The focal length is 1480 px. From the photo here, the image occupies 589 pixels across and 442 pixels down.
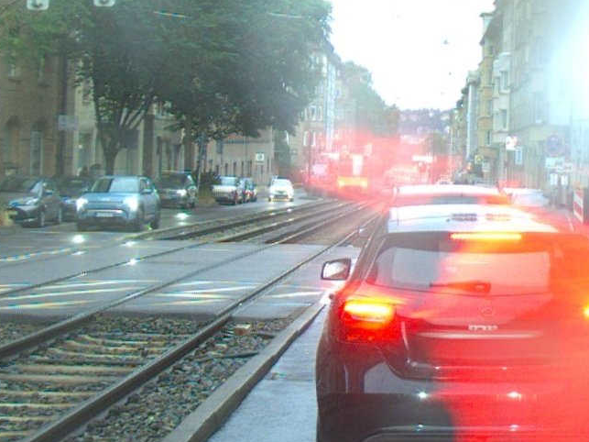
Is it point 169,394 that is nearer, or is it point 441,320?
point 441,320

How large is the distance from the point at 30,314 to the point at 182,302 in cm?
223

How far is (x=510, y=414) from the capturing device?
733cm

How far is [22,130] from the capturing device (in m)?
60.0

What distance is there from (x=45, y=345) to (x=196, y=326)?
8.17 ft

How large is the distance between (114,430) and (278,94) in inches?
2701

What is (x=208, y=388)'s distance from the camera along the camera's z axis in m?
11.2

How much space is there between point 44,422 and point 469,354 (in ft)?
14.0

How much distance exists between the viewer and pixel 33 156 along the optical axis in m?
62.4

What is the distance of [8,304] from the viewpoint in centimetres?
1727

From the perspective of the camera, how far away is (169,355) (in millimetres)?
14537

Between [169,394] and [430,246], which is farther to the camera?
[169,394]

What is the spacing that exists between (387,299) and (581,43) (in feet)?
172

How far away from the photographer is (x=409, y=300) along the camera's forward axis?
7.42 m

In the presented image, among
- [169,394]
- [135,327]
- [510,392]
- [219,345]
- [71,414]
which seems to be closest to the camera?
[510,392]

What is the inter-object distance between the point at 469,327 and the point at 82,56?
49.7 meters

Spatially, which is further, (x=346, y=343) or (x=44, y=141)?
(x=44, y=141)

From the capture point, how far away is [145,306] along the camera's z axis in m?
17.8

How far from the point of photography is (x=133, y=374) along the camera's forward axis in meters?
12.9

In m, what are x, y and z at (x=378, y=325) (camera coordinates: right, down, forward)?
(0.42, 0.50, 7.43)

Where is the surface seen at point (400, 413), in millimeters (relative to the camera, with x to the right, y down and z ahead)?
(529, 913, 7389)

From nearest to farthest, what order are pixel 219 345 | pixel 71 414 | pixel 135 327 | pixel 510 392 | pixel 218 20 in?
pixel 510 392
pixel 71 414
pixel 219 345
pixel 135 327
pixel 218 20

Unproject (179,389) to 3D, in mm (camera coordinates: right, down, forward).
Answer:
(-868, 1220, 11519)
